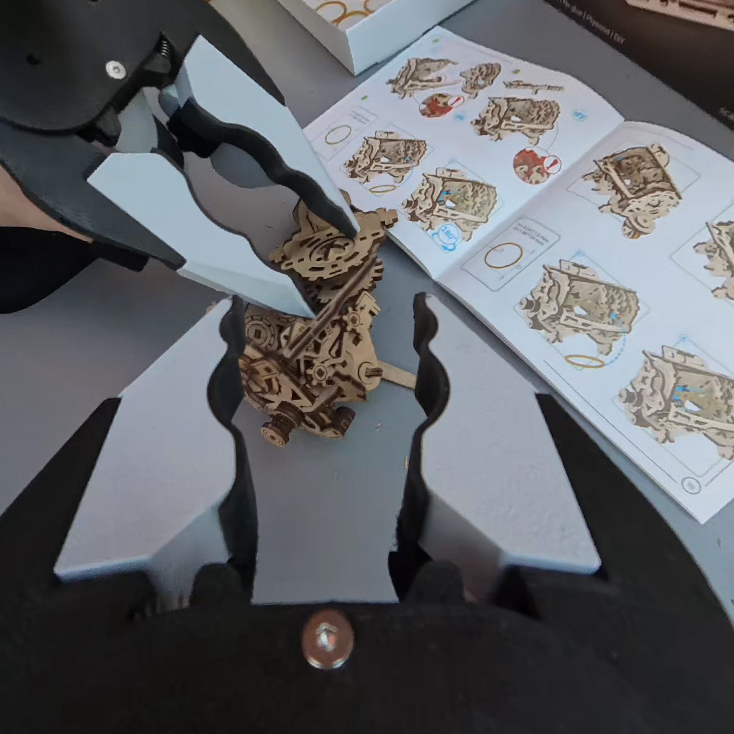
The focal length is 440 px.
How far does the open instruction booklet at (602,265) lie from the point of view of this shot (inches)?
Roughly 8.5 inches from the viewpoint.

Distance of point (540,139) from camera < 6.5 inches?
No.

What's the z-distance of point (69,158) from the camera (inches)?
Looks like 5.1 inches.

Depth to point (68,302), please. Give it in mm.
283 millimetres from the camera.

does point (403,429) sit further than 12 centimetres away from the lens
Yes.

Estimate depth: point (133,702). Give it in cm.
Point (133,702) sits about 4.6 centimetres away.

